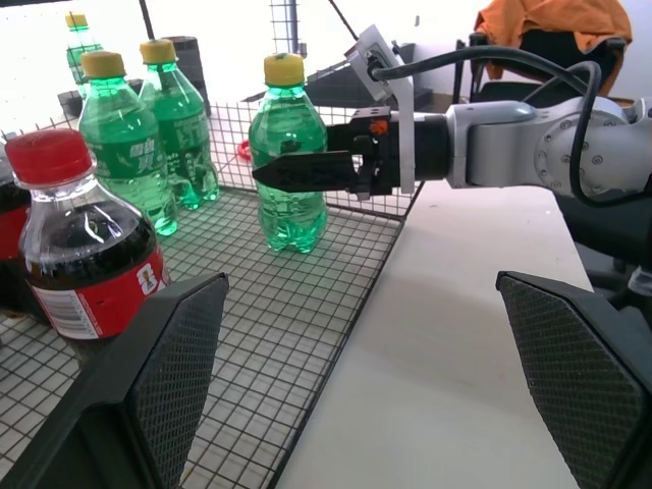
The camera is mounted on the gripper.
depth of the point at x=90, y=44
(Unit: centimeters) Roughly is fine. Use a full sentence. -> In camera coordinates, the point at x=90, y=44 has a depth of 65 cm.
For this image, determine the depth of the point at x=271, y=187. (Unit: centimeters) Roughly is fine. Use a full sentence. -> The point at x=271, y=187 is at a depth of 30 cm.
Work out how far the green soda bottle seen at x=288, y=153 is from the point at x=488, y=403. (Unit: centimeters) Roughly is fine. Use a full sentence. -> Taking depth into account, the green soda bottle seen at x=288, y=153 and the point at x=488, y=403 are 21 cm apart.
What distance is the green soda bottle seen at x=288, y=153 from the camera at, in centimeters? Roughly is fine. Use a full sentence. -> The green soda bottle seen at x=288, y=153 has a depth from the camera of 28 cm.
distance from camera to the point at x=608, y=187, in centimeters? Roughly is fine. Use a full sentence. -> From the viewpoint of this photo, the point at x=608, y=187 is 25 cm away.
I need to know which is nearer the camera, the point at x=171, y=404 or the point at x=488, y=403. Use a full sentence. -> Of the point at x=171, y=404 and the point at x=488, y=403, nearest the camera position is the point at x=171, y=404.
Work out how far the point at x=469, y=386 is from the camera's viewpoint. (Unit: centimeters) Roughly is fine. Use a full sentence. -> Seen from the camera, the point at x=469, y=386 lies at a depth of 24 cm.
